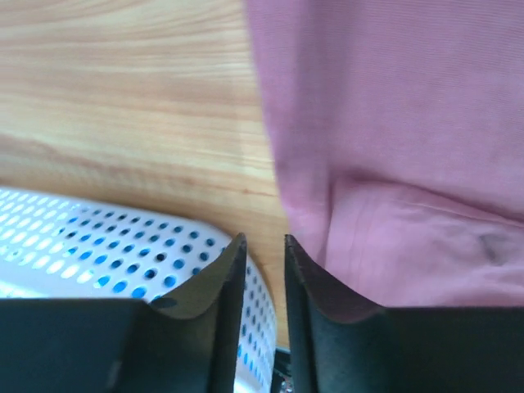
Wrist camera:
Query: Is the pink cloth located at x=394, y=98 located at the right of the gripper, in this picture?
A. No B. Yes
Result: B. Yes
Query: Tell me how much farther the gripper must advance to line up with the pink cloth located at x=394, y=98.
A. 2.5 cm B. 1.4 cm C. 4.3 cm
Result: A. 2.5 cm
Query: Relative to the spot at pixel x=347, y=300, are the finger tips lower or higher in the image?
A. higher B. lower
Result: A. higher
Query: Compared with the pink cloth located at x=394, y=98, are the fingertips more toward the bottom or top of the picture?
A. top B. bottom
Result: B. bottom
